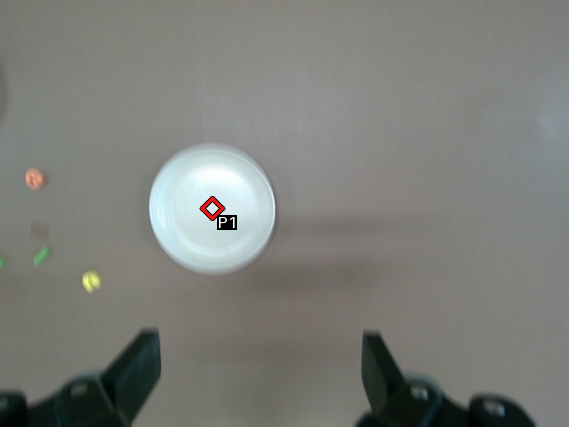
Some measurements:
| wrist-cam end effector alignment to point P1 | 10.7 cm to the left, then 2.4 cm up |
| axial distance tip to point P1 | 40.4 cm |
